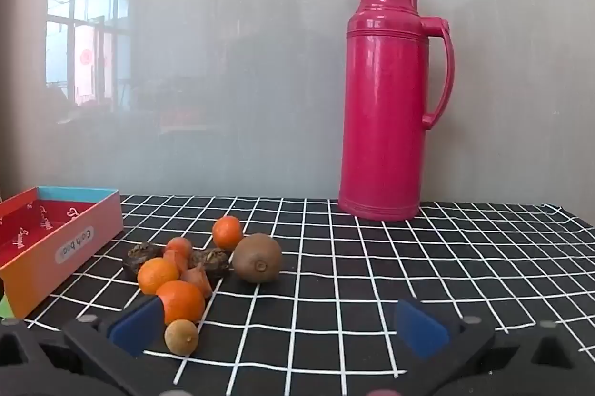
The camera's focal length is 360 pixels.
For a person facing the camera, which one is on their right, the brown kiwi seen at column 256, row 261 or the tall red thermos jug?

the brown kiwi

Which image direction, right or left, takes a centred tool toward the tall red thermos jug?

right

